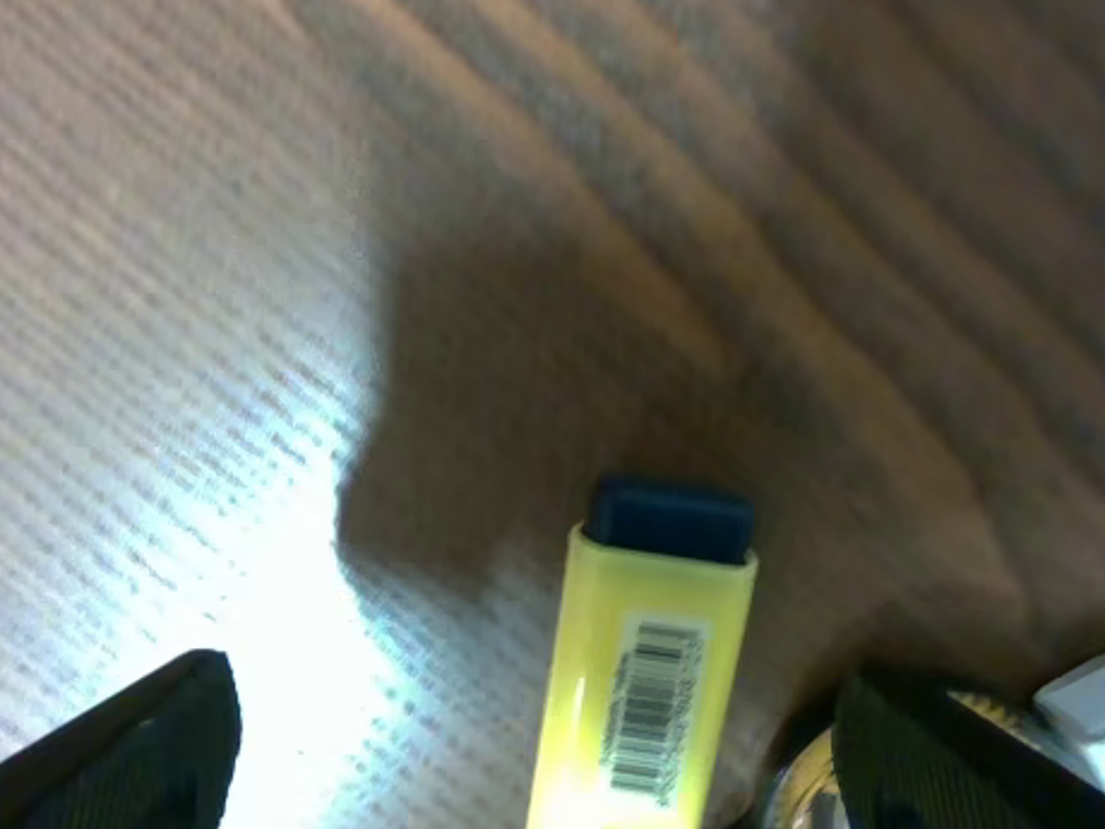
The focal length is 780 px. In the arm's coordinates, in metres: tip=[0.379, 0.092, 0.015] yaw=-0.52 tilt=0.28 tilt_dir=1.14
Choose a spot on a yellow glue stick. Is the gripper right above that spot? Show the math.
Yellow glue stick: pixel (656, 693)
Going straight down, the gripper lands at: (527, 606)
Offset right in the picture ~ 0.018 m
Offset up in the picture ~ -0.005 m
Picture right, in the arm's axes = (cos(yaw), sin(yaw)) = (cos(-0.52), sin(-0.52)) = (0.868, -0.497)
Picture up, in the arm's axes = (-sin(yaw), cos(yaw)) = (0.497, 0.868)
Move = offset right * picture right + offset up * picture up = 0.018 * (0.868, -0.497) + (-0.005) * (0.497, 0.868) = (0.013, -0.013) m
New position = tip + move = (0.379, 0.092) + (0.013, -0.013) = (0.392, 0.079) m
Distance to move = sqrt(0.013**2 + (-0.013)**2) = 0.018 m
Lined up (within 0.02 m)? 0.018 < 0.02, so yes
